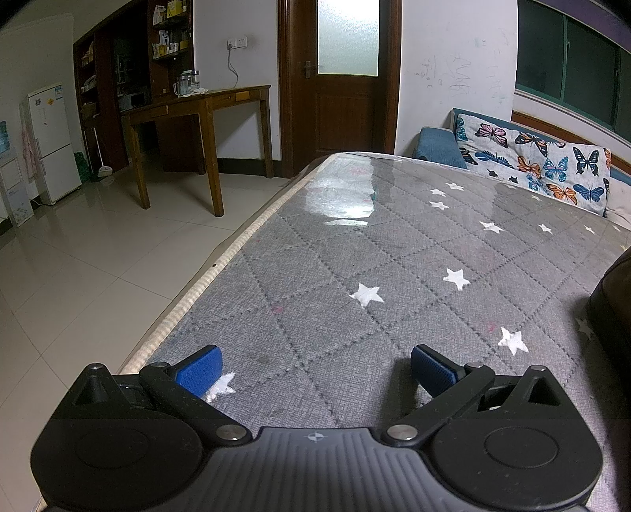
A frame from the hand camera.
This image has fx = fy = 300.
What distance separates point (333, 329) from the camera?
Approximately 0.18 meters
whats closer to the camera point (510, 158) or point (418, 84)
Point (510, 158)
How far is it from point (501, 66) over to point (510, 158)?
Approximately 0.68 meters
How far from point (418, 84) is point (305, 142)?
Approximately 1.01 meters
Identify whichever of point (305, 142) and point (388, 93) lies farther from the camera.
Point (305, 142)
